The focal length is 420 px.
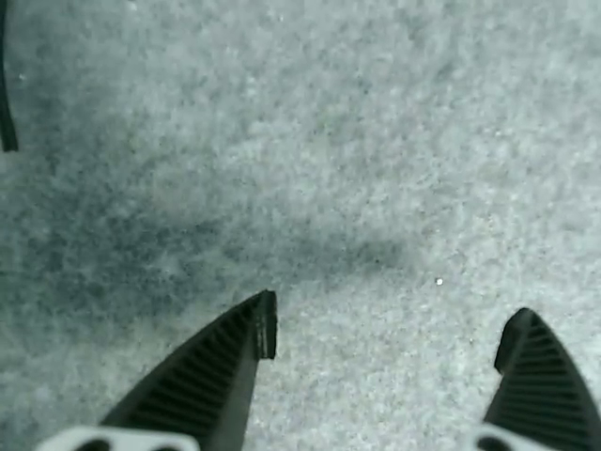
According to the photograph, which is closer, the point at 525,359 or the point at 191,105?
the point at 525,359

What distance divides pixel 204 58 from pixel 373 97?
0.186 ft

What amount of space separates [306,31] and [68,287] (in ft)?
0.380

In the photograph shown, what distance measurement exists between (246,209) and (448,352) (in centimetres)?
8.7

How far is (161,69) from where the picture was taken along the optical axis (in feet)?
0.451

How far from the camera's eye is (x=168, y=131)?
13.9 cm

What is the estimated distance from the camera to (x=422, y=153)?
0.473 feet

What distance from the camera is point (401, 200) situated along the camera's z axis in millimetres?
146

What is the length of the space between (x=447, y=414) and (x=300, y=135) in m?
0.112

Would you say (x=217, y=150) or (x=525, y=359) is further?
(x=217, y=150)

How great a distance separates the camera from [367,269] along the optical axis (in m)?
0.147

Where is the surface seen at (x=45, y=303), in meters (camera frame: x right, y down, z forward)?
(-0.089, 0.026, 0.142)

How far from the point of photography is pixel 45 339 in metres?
0.143

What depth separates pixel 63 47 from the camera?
0.443ft

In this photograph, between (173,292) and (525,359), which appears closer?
(525,359)

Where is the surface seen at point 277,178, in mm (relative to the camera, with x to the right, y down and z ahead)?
(-12, -16, 143)

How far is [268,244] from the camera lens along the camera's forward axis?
0.145 meters

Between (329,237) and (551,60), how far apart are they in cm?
9.7

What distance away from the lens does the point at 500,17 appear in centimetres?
14.3

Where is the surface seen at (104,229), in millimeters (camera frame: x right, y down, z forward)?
(-69, 1, 141)

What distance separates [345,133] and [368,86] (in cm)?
1.7
